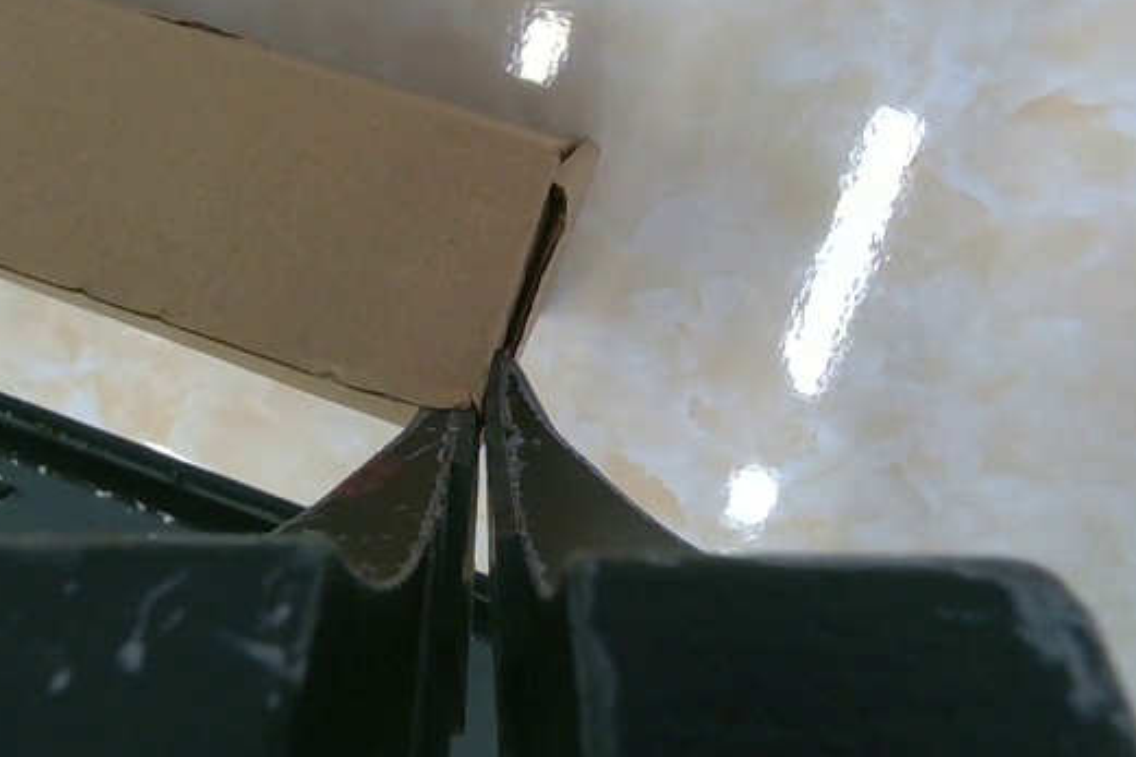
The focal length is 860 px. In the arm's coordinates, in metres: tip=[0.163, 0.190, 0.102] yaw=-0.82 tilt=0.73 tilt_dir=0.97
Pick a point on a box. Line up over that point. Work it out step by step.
Box: pixel (339, 232)
Going straight down, the gripper lands at: (553, 281)
Gap right in the picture ≈ -0.021 m
Gap up in the picture ≈ 0.026 m
Picture right, in the arm's axes = (cos(yaw), sin(yaw)) = (cos(-0.82), sin(-0.82)) = (0.682, -0.731)
Picture up, in the arm's axes = (-sin(yaw), cos(yaw)) = (0.731, 0.682)
Move = gap right × picture right + gap up × picture up = -0.021 × (0.682, -0.731) + 0.026 × (0.731, 0.682) = (0.005, 0.033) m
Target = tip + move = (0.163, 0.190) + (0.005, 0.033) = (0.168, 0.223) m
Length of the move = √(0.005² + 0.033²) = 0.033 m
Lined up to begin with (within 0.02 m)? 0.033 ≥ 0.02, so no
